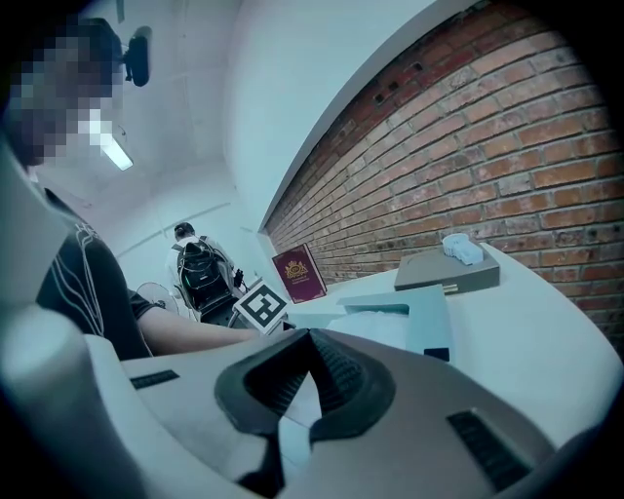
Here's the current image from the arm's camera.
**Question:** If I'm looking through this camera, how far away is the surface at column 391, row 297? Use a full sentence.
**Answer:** The camera's distance to the surface at column 391, row 297 comes out to 27.9 centimeters.

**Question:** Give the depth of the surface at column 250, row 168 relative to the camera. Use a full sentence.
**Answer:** The estimated depth of the surface at column 250, row 168 from the camera is 137.3 centimeters.

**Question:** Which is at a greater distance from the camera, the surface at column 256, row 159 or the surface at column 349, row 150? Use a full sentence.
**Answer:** Given the surface at column 256, row 159 and the surface at column 349, row 150, the farther one from the lens is the surface at column 256, row 159.

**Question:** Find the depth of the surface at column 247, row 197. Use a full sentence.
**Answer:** Looking through the camera, the surface at column 247, row 197 is about 190.4 centimeters away.

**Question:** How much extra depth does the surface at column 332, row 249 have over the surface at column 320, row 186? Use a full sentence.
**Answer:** The additional distance from the camera to the surface at column 332, row 249, beyond the surface at column 320, row 186, is 17.7 centimeters.

